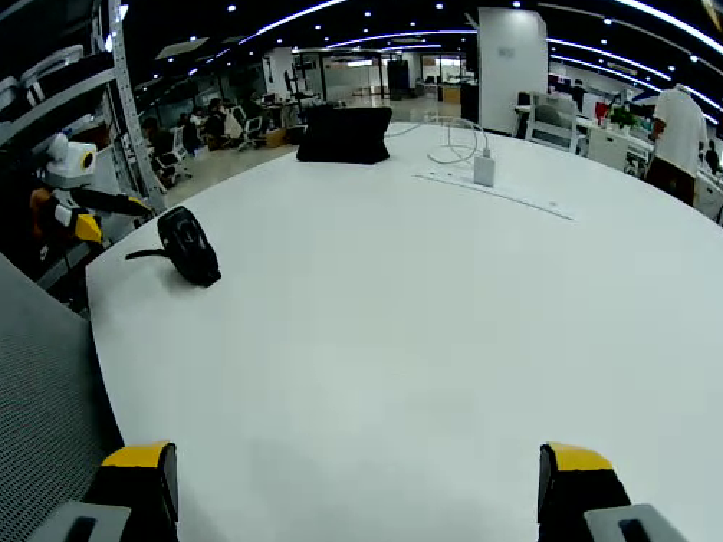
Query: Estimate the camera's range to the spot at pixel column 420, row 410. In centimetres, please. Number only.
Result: 18.6
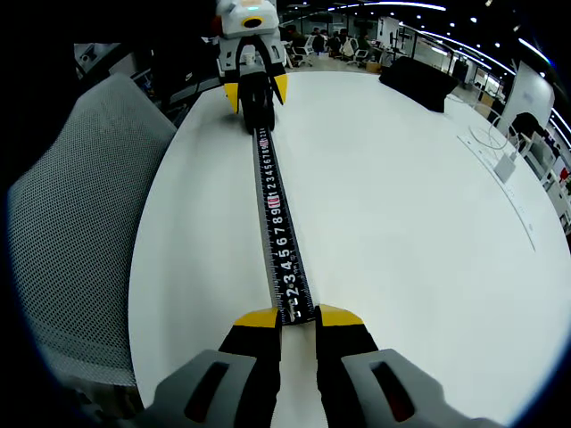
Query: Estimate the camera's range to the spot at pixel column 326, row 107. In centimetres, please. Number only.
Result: 30.2
